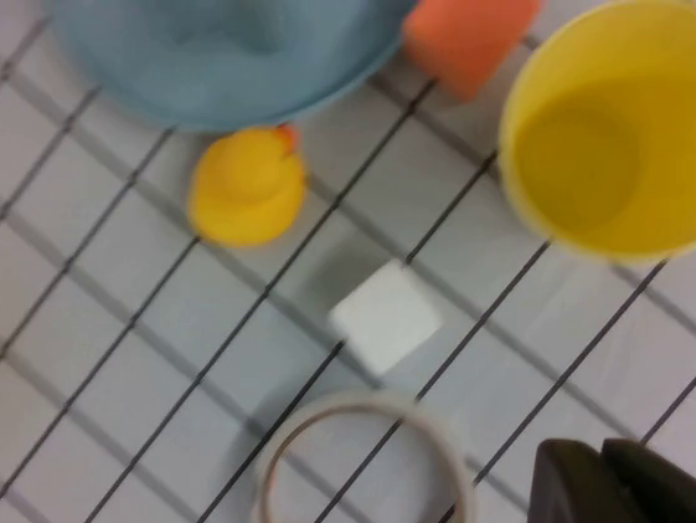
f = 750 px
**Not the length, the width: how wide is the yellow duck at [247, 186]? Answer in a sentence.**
In reality, the yellow duck at [247, 186] is 5 cm wide.

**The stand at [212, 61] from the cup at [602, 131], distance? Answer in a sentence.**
The segment joining the stand at [212, 61] and the cup at [602, 131] has a length of 17 cm.

